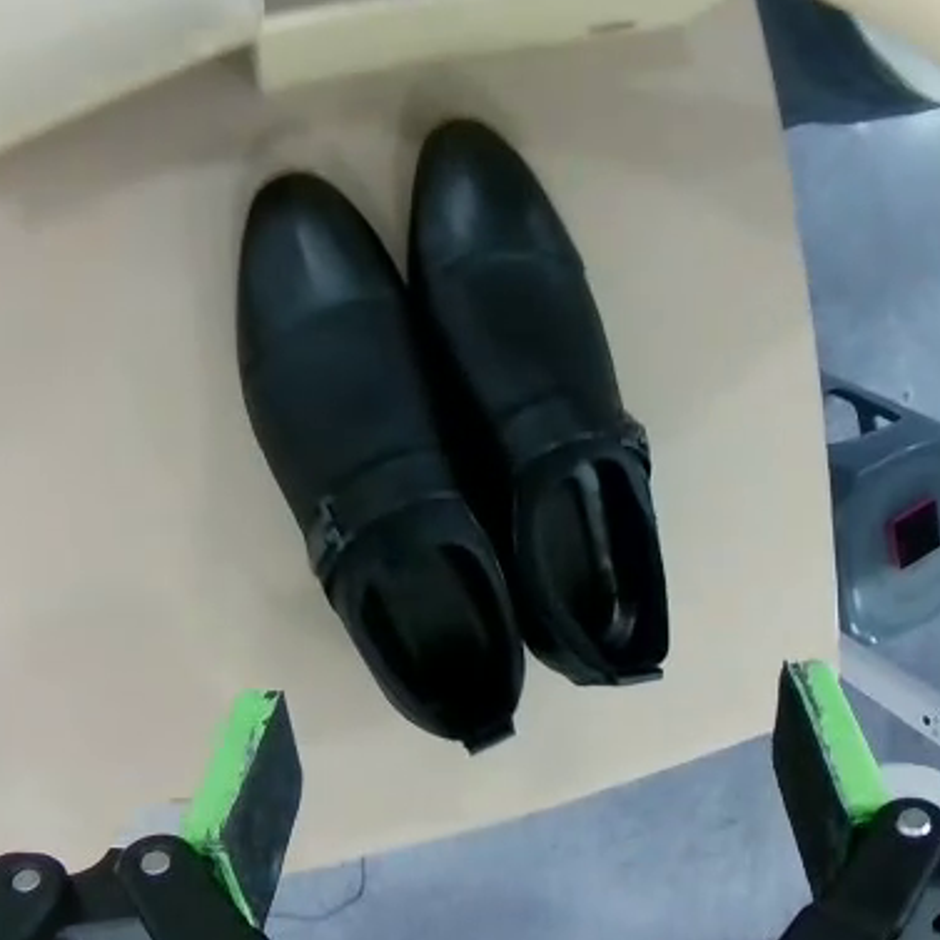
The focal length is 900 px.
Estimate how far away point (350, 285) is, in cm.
38.9
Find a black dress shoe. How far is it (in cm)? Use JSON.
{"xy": [332, 382], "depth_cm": 38.1}
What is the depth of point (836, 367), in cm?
147.8
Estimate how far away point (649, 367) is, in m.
0.471
